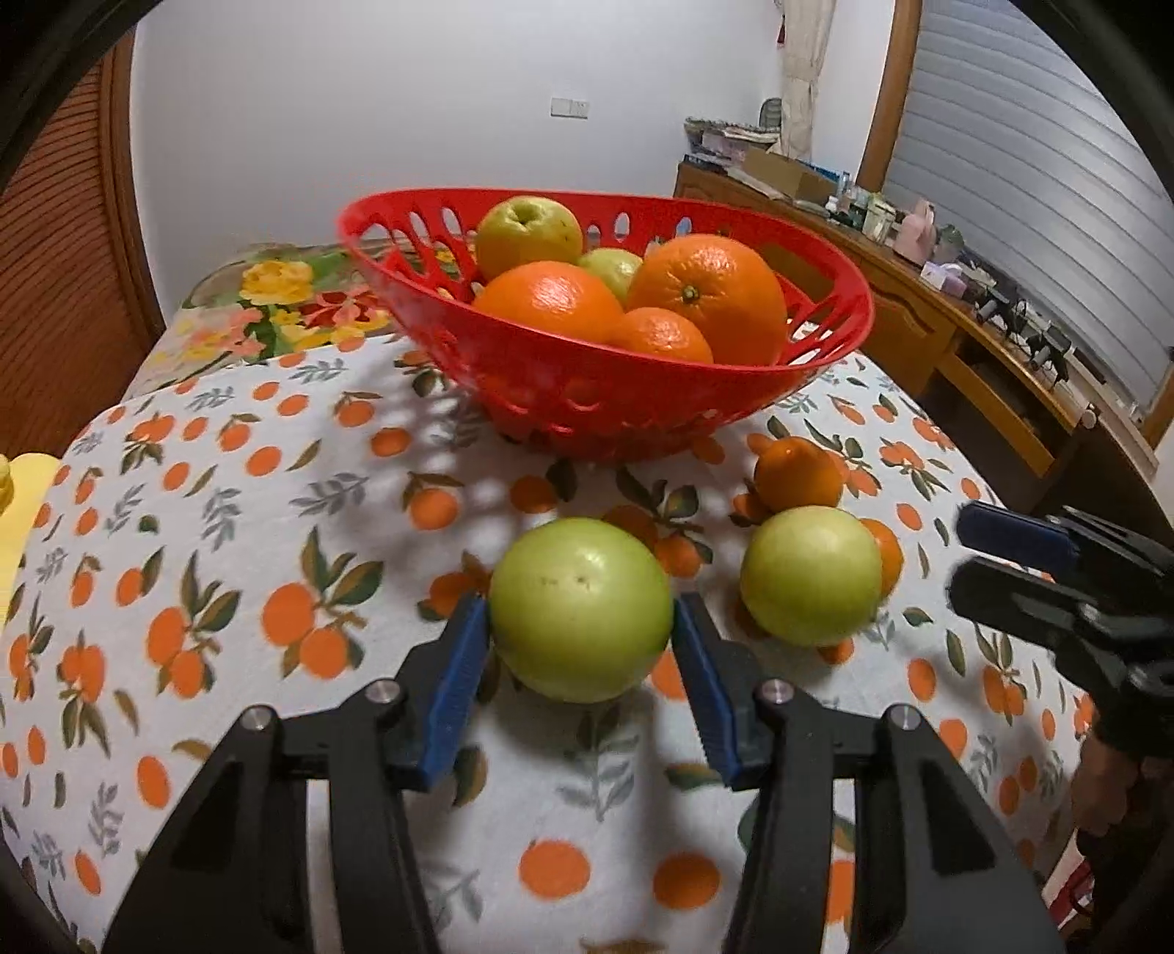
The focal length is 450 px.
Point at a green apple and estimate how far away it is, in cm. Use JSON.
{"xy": [580, 608], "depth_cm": 9.9}
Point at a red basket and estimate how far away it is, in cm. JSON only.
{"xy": [588, 410], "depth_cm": 14.1}
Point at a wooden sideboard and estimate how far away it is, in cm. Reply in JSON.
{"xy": [954, 351], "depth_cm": 87.5}
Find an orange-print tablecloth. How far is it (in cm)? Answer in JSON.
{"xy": [219, 550], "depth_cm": 14.8}
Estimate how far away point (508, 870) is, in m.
0.094
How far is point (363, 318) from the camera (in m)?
0.806
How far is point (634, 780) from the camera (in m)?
0.118
